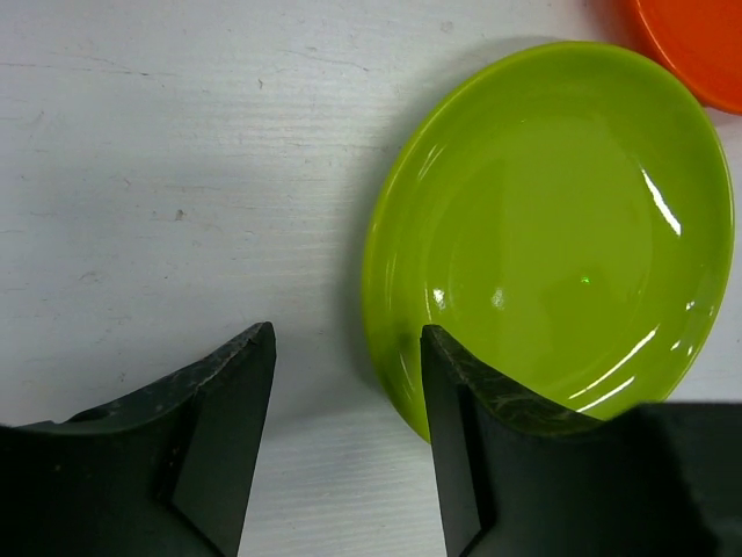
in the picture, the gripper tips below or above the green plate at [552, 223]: Below.
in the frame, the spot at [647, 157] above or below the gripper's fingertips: Above.
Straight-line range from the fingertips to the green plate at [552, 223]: 8.5 cm.
